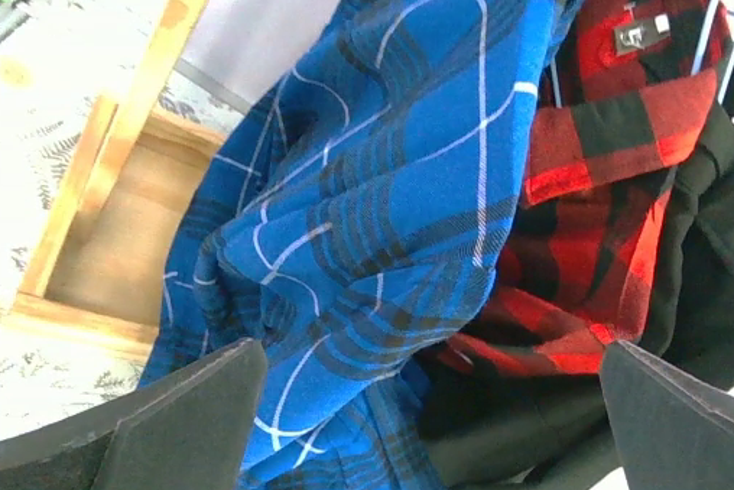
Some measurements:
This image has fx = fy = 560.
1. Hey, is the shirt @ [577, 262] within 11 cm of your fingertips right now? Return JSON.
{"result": false}
